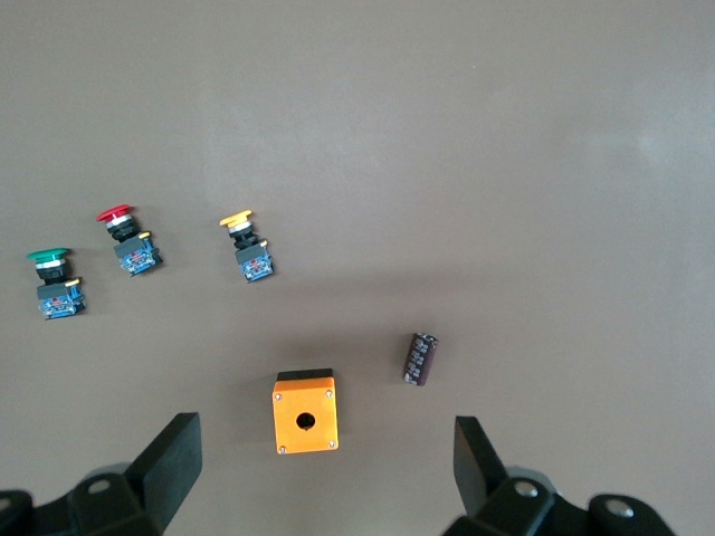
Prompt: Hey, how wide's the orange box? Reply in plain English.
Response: I'd estimate 71 millimeters.

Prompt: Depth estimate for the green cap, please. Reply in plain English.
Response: Roughly 482 millimeters.

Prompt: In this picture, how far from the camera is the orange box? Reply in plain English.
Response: 498 millimeters from the camera.

